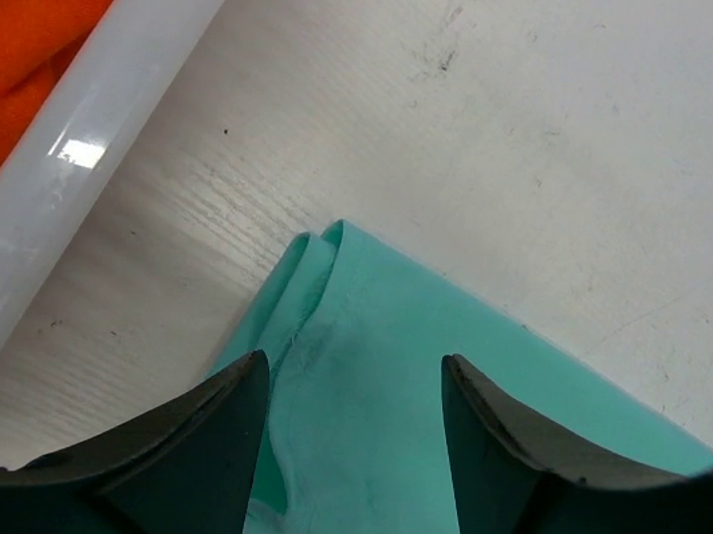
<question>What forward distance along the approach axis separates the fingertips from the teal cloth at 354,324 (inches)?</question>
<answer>1.9 inches.</answer>
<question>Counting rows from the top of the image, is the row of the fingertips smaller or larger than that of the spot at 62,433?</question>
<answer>The row number is smaller for the fingertips.</answer>
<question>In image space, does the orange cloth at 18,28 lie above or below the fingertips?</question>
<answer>The orange cloth at 18,28 appears above the fingertips in the photo.</answer>
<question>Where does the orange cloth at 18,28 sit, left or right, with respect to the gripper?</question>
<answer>It's left for the orange cloth at 18,28.</answer>
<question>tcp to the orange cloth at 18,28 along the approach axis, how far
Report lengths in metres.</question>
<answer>0.020 metres or so.</answer>
